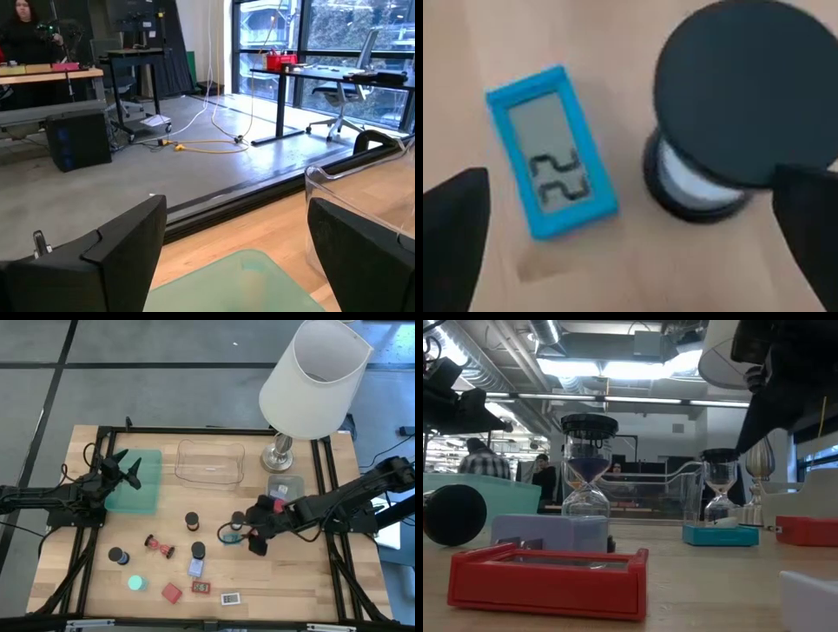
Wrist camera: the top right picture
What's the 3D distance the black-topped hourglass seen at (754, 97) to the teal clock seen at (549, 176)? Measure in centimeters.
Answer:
About 10.4 cm
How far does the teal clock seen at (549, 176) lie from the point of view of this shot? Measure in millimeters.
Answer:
About 202 mm
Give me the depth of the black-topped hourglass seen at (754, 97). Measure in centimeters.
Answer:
About 12.0 cm
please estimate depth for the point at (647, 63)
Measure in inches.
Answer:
About 8.8 in
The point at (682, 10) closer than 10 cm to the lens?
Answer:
No
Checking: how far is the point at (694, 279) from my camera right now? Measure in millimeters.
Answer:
About 208 mm
